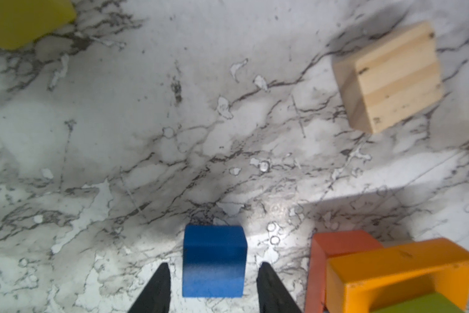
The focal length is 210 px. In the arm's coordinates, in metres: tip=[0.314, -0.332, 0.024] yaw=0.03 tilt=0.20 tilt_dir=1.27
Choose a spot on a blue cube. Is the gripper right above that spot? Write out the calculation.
Blue cube: at (215, 246)
Spot straight below the gripper: (210, 272)
Gap right in the picture: about 0.002 m
Gap up in the picture: about 0.013 m
Picture right, in the arm's axes = (cos(yaw), sin(yaw)) = (cos(0.03), sin(0.03)) = (1.000, 0.030)
Picture up, in the arm's axes = (-sin(yaw), cos(yaw)) = (-0.030, 1.000)
Move = gap right * picture right + gap up * picture up = 0.002 * (1.000, 0.030) + 0.013 * (-0.030, 1.000) = (0.002, 0.013) m
New position = tip + move = (0.314, -0.332) + (0.002, 0.013) = (0.316, -0.319) m
Distance to move = sqrt(0.002^2 + 0.013^2) = 0.013 m
Lined up (within 0.02 m)? 0.013 < 0.02, so yes
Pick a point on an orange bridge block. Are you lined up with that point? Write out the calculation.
Orange bridge block: at (376, 279)
Spot straight below the gripper: (210, 272)
Gap right in the picture: about 0.068 m
Gap up in the picture: about 0.005 m, ignoring height (the point only appears below the landing spot because of the viewpoint)
Picture right, in the arm's axes = (cos(yaw), sin(yaw)) = (cos(0.03), sin(0.03)) = (1.000, 0.030)
Picture up, in the arm's axes = (-sin(yaw), cos(yaw)) = (-0.030, 1.000)
Move = gap right * picture right + gap up * picture up = 0.068 * (1.000, 0.030) + 0.005 * (-0.030, 1.000) = (0.068, 0.007) m
New position = tip + move = (0.314, -0.332) + (0.068, 0.007) = (0.382, -0.325) m
Distance to move = sqrt(0.068^2 + 0.007^2) = 0.068 m
Lined up (within 0.02 m)? 0.068 >= 0.02, so no
